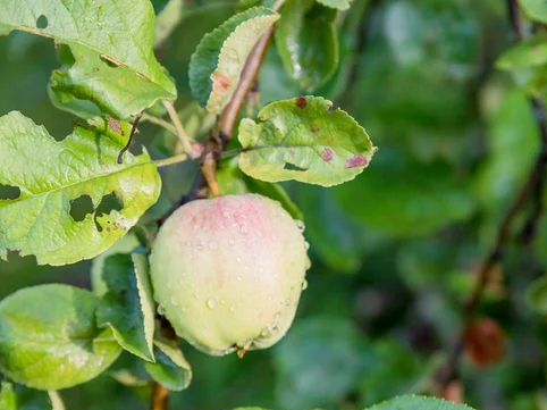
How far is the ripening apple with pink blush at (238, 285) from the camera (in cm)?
83.7
